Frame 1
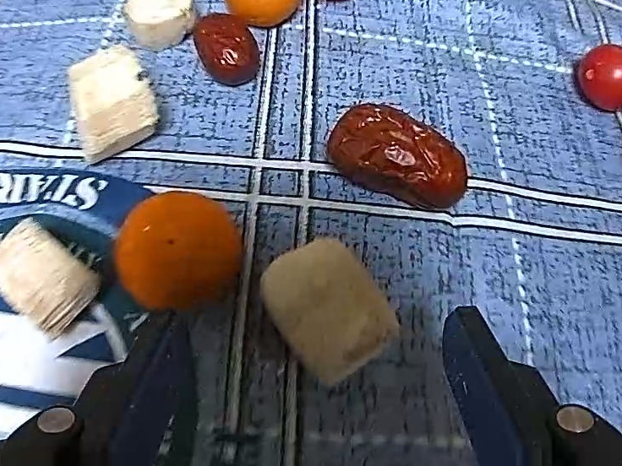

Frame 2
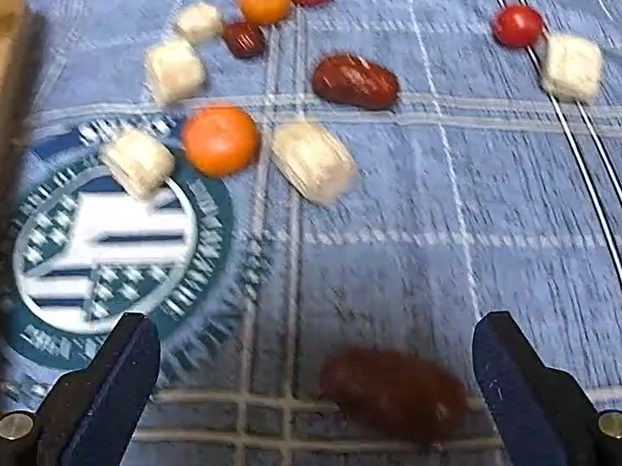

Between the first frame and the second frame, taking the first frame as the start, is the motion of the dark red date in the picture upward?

no

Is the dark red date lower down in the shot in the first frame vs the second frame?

no

